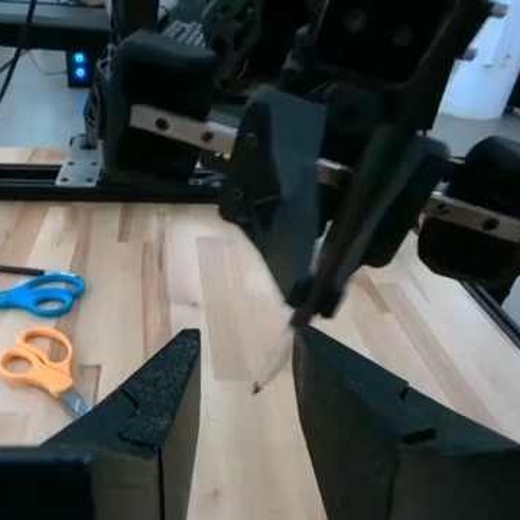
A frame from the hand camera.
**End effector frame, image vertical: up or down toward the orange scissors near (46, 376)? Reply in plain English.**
It's down.

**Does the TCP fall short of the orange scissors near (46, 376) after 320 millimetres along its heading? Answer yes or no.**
no

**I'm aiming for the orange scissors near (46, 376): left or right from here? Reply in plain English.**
The orange scissors near (46, 376)? left.

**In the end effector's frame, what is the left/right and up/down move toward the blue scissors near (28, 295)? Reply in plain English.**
Go 168 millimetres left and 113 millimetres down.

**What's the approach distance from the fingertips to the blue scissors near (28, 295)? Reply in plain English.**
That'd be 287 millimetres.

